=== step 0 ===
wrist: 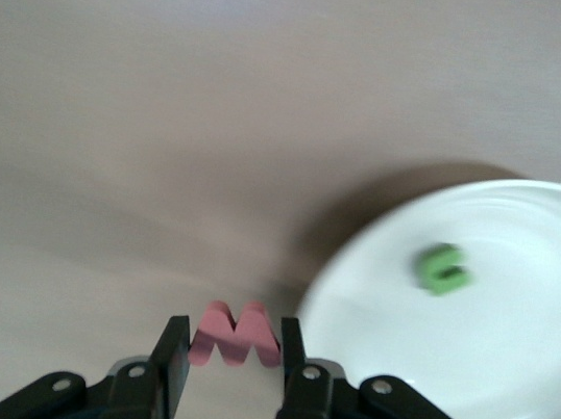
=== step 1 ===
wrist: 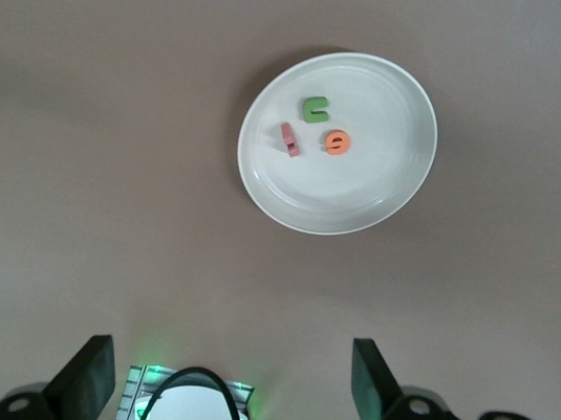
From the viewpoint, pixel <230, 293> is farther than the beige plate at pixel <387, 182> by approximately 8.7 centimetres.
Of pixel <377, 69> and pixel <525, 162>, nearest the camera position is pixel <377, 69>.
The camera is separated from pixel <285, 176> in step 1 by 44.3 centimetres.
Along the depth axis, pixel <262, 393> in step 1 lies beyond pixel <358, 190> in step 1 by 20.8 centimetres.
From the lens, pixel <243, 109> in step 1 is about 40.1 centimetres away.
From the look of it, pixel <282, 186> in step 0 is 20.6 centimetres from the camera.
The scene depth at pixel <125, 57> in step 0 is 17.9 centimetres.
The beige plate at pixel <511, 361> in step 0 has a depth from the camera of 25.3 centimetres.
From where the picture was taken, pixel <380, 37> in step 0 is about 18.4 centimetres away.
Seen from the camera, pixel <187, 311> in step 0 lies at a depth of 23.0 centimetres.
